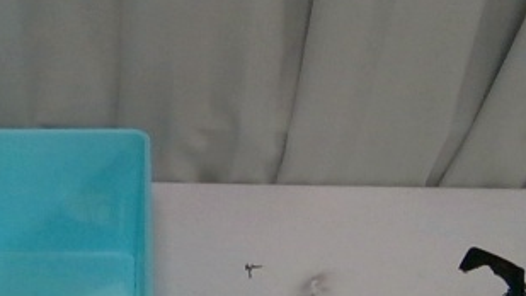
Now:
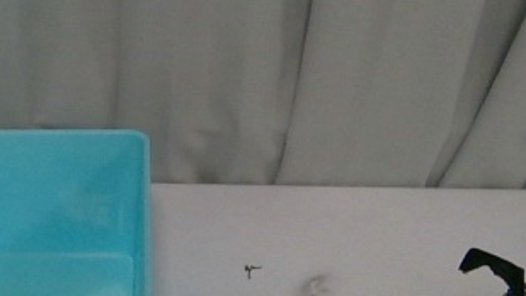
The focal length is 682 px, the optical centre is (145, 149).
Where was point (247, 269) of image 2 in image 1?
[248, 268]
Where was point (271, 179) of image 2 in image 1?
[272, 178]
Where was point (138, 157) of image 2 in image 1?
[139, 156]
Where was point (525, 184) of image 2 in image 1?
[525, 183]
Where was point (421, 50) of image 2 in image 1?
[421, 49]
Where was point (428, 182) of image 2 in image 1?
[428, 182]
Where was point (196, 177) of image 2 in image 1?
[197, 176]
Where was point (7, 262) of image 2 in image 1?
[8, 261]
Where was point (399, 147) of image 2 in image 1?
[399, 146]
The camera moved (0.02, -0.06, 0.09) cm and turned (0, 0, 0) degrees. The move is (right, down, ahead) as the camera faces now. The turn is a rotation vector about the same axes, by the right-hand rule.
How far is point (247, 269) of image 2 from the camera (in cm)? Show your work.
Match in image 1: (248, 268)
Lens distortion: small
Without the rotation = (248, 268) rotated by (0, 0, 0) degrees = (248, 268)
Shift in x = 248 − 247 = 1 px, too small to triangulate
Depth ≈ 49.2 cm
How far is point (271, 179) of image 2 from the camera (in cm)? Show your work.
Match in image 1: (272, 178)
Lens distortion: small
Without the rotation = (272, 178) rotated by (0, 0, 0) degrees = (272, 178)
Shift in x = 272 − 271 = 1 px, too small to triangulate
Depth ≈ 58.4 cm
